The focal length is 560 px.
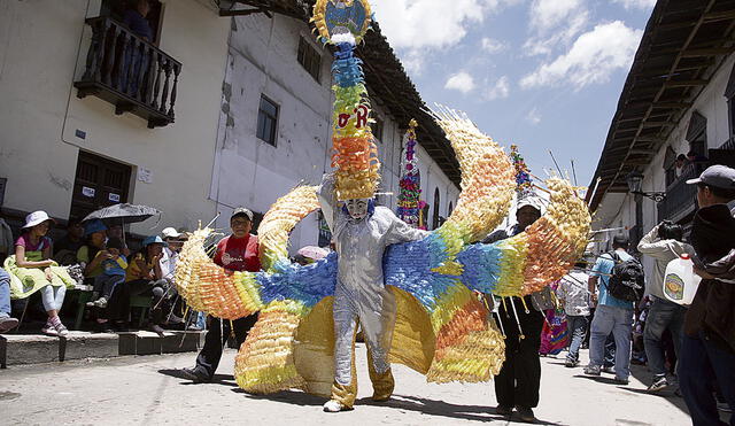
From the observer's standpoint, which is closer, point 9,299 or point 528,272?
point 528,272

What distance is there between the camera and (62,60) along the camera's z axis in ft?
25.6

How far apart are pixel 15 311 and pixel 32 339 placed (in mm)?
519

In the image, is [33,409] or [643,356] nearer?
[33,409]

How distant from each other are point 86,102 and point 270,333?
5697mm

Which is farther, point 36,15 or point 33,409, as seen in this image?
point 36,15

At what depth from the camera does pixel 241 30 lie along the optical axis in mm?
11664

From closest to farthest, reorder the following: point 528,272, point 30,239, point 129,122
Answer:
point 528,272
point 30,239
point 129,122

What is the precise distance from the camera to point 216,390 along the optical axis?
13.9 feet

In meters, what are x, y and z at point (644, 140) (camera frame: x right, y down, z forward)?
(7.46, -1.95, 14.93)

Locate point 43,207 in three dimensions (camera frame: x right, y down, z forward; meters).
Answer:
(-4.42, -0.08, 7.56)

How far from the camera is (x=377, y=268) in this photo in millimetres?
3986

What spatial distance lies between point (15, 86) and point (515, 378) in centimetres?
704

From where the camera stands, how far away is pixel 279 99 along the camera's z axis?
13062 mm

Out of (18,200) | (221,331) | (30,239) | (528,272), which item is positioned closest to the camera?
(528,272)

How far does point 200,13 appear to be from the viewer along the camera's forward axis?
1052 centimetres

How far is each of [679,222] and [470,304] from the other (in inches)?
396

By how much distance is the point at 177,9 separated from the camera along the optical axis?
999 cm

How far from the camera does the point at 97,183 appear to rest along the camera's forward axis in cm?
862

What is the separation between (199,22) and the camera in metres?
10.5

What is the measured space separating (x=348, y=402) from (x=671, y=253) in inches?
106

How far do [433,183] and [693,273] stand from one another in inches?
808

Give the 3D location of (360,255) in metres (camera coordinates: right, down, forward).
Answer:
(-0.05, 0.30, 3.98)
